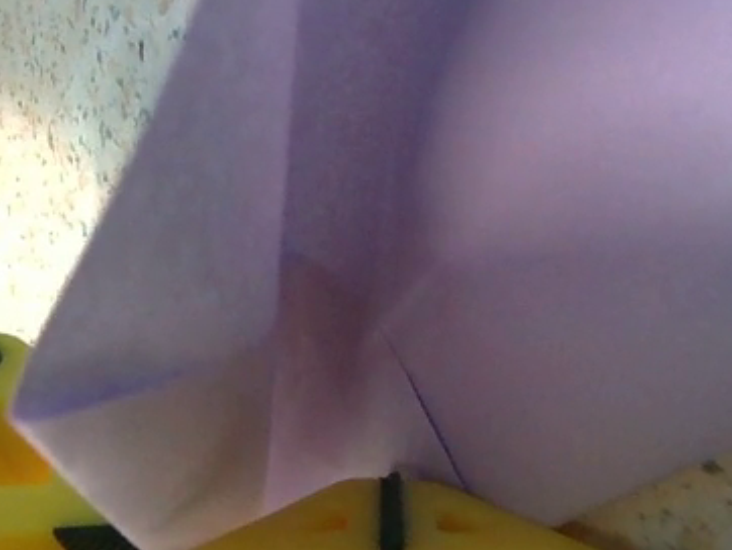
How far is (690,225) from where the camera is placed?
62mm

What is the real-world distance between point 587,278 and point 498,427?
0.020 metres

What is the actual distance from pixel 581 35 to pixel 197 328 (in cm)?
5.7

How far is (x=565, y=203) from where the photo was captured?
7.1 centimetres

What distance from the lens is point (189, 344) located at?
0.098 m

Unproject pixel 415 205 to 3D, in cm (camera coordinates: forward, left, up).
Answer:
(8.5, -0.5, 0.8)

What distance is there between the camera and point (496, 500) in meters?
0.085

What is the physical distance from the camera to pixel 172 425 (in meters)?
0.097

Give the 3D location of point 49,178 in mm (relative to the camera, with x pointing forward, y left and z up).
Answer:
(189, 76, 23)

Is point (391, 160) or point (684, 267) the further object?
point (391, 160)

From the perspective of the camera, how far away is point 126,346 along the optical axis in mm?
96

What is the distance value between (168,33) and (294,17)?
0.162ft

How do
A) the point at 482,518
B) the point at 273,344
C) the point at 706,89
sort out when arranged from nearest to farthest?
the point at 706,89, the point at 482,518, the point at 273,344

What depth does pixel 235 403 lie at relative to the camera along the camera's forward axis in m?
0.101

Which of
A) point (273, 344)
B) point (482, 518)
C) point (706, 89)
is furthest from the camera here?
point (273, 344)

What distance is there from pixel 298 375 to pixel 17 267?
0.496 ft

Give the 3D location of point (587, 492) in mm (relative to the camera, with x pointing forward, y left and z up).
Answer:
(76, -21, -21)

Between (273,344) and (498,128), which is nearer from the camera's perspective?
(498,128)

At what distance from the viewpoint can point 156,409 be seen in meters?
0.096

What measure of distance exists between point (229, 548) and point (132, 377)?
0.095 ft

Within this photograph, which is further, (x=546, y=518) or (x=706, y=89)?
(x=546, y=518)

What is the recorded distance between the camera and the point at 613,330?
70 millimetres

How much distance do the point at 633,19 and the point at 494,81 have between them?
1.5 centimetres
